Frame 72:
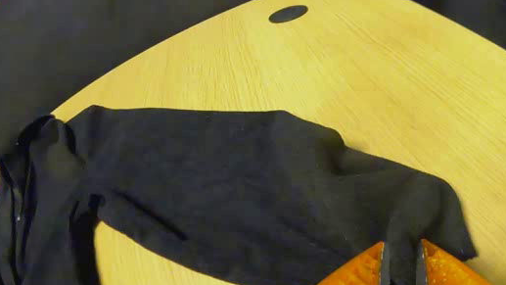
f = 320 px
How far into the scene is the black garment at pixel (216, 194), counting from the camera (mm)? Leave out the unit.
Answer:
213
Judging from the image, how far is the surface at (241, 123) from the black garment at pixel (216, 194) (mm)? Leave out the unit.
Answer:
66
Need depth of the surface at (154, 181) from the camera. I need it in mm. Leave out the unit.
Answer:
248
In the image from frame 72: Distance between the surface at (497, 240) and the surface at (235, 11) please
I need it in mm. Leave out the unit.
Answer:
480
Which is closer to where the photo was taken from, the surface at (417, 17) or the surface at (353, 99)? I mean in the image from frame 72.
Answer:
surface at (353, 99)
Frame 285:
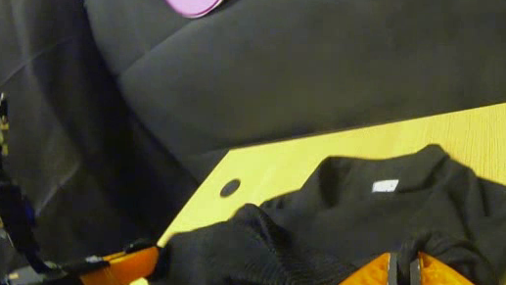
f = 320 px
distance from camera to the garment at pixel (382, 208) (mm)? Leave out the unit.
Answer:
305
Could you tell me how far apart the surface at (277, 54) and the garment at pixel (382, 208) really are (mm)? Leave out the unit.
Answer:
382
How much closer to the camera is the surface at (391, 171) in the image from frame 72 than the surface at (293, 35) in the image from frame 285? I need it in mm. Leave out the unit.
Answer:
368
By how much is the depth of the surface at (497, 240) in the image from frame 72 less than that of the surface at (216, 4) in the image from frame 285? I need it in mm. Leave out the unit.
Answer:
471
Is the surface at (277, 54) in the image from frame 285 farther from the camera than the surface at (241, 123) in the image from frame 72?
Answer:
Yes
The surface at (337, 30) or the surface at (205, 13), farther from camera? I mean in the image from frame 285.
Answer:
surface at (205, 13)
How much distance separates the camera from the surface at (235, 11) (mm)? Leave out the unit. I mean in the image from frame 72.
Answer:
471
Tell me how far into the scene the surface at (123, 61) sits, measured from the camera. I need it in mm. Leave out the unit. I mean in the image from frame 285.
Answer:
920
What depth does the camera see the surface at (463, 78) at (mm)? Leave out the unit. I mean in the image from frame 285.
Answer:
395
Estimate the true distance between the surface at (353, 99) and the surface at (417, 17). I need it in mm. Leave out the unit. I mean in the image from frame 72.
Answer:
161
